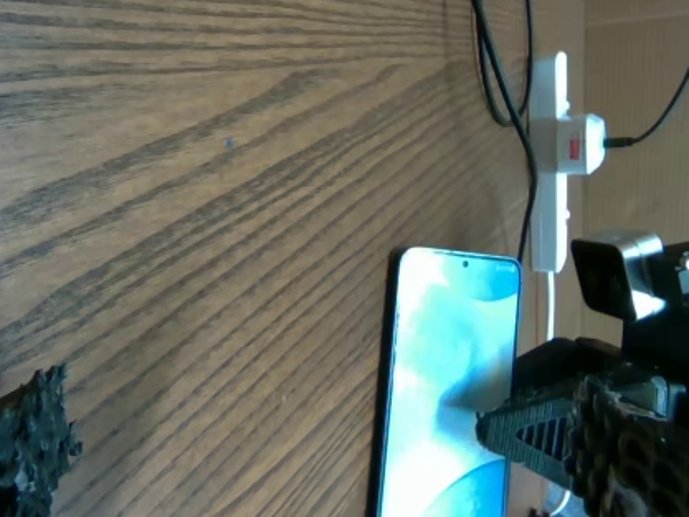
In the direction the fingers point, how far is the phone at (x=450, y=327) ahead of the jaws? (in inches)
5.5 inches

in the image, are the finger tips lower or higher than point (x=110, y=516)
Higher

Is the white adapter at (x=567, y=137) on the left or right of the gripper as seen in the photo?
Right

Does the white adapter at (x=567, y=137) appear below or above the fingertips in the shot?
Above

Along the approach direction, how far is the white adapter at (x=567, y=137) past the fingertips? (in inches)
14.8 inches

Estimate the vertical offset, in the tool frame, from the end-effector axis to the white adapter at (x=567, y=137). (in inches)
Down by 2.6 inches

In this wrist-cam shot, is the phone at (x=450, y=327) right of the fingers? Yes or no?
Yes

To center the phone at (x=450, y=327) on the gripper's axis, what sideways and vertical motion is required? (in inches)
Right by 2.4 inches, down by 3.5 inches

